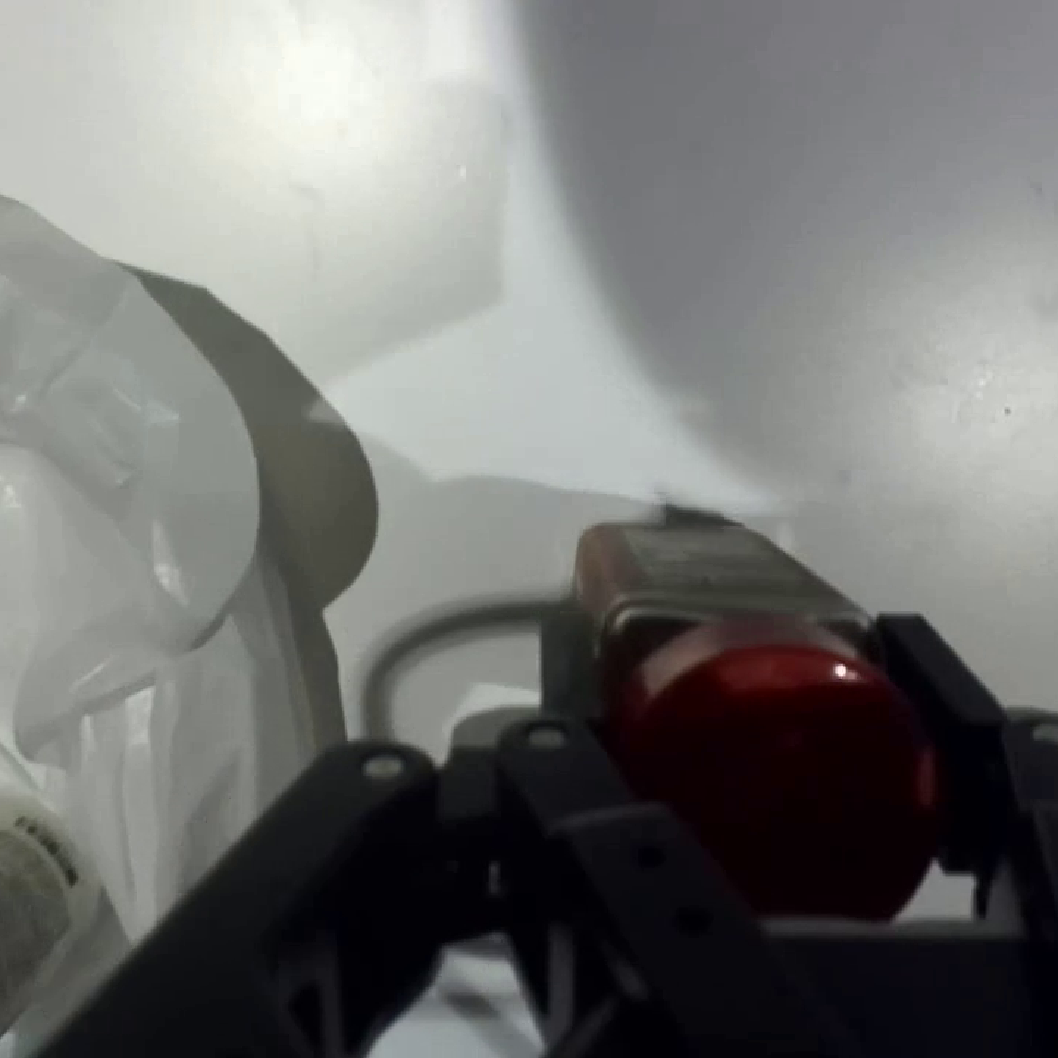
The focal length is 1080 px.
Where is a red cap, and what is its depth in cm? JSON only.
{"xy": [767, 739], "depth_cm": 13.7}
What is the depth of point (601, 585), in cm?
18.3
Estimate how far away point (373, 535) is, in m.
0.245
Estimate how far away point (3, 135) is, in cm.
23.1
